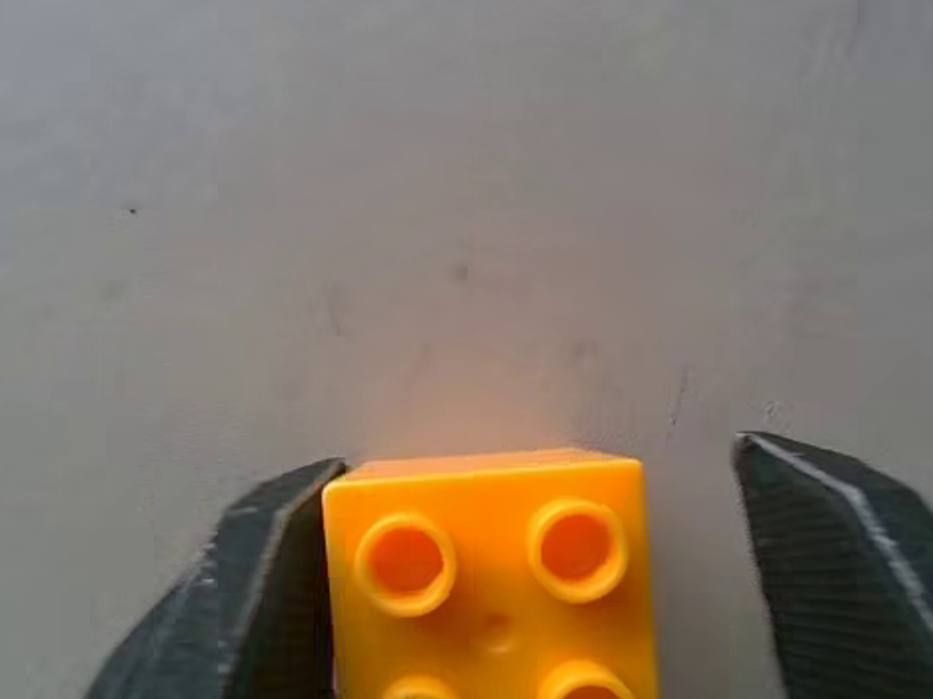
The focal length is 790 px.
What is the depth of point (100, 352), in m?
0.113
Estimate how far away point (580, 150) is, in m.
0.115
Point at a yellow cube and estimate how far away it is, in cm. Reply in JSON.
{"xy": [494, 574], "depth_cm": 8.6}
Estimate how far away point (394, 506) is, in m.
0.084
